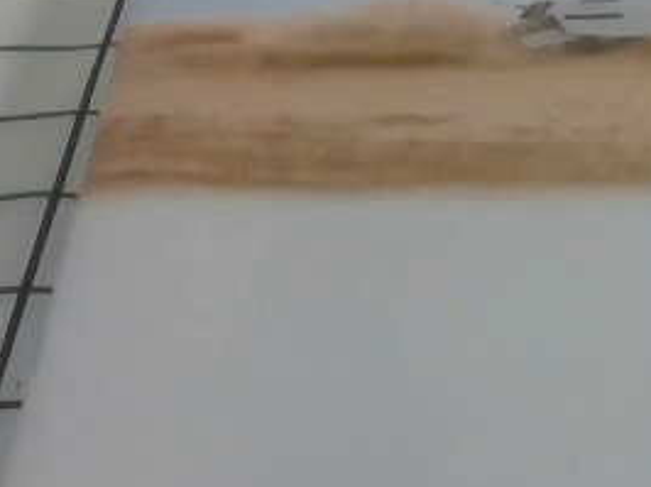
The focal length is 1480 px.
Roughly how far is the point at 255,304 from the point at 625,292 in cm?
6.2

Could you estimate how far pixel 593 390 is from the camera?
0.749 feet

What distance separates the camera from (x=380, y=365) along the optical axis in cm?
23.5

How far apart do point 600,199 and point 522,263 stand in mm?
24

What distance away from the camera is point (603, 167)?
27.7cm

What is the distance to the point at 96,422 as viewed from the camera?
229 mm

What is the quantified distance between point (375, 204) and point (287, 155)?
2.3 cm

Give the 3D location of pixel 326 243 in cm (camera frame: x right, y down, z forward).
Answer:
(0.0, 0.0, 26.2)

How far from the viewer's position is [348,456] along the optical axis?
0.721 ft

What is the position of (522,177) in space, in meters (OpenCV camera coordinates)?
(0.037, -0.012, 0.275)

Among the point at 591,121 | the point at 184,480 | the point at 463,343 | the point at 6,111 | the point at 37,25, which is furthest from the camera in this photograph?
the point at 37,25

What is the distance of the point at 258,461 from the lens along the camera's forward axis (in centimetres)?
22.0

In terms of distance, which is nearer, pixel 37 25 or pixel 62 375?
pixel 62 375

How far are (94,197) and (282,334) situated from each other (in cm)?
5.3

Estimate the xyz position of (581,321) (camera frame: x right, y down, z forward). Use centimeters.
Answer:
(4.2, 1.3, 24.1)

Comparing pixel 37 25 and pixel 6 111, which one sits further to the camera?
pixel 37 25

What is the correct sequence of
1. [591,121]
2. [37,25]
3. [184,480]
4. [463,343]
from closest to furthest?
[184,480] < [463,343] < [591,121] < [37,25]

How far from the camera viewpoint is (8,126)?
16.52 inches

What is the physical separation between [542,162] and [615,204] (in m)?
0.019

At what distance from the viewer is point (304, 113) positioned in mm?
297

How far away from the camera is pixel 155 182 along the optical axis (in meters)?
0.280

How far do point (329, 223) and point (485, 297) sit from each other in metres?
0.035

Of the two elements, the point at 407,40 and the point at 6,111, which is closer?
the point at 407,40
